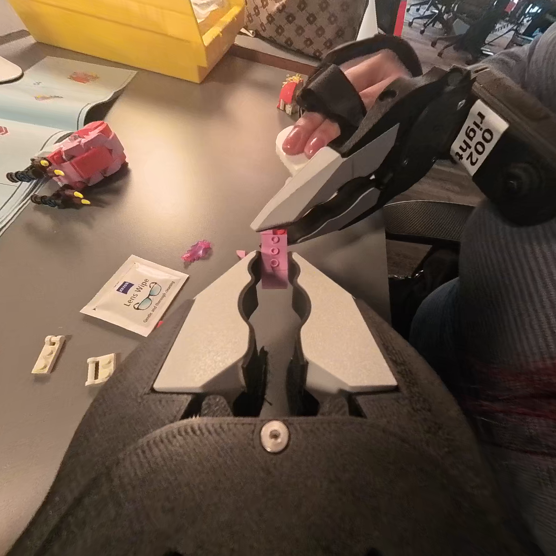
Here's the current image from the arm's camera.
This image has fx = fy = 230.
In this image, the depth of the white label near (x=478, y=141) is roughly 5.9 inches.
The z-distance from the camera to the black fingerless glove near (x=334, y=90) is 5.3 inches.
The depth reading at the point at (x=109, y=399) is 2.4 inches.
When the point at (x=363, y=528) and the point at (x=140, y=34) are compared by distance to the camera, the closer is the point at (x=363, y=528).
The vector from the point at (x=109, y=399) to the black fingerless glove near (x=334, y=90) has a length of 6.9 inches.
